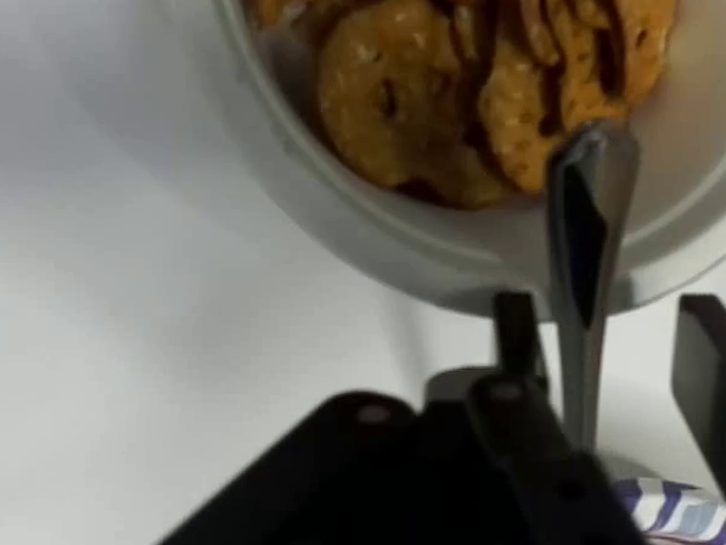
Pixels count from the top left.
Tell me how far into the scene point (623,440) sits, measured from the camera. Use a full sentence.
Seen from the camera, point (623,440) lies at a depth of 10in.
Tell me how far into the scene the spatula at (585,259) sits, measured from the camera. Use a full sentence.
Seen from the camera, the spatula at (585,259) lies at a depth of 6in.
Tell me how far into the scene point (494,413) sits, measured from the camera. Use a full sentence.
Seen from the camera, point (494,413) lies at a depth of 5in.
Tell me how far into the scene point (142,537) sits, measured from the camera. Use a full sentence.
Seen from the camera, point (142,537) lies at a depth of 8in.
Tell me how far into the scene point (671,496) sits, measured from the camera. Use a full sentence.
Seen from the camera, point (671,496) lies at a depth of 9in.
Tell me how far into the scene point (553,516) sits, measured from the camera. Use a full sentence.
Seen from the camera, point (553,516) lies at a depth of 4in.
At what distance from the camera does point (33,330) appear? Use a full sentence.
In camera coordinates, point (33,330) has a depth of 8in.
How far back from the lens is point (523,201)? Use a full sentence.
The camera sees point (523,201) at a depth of 8in.
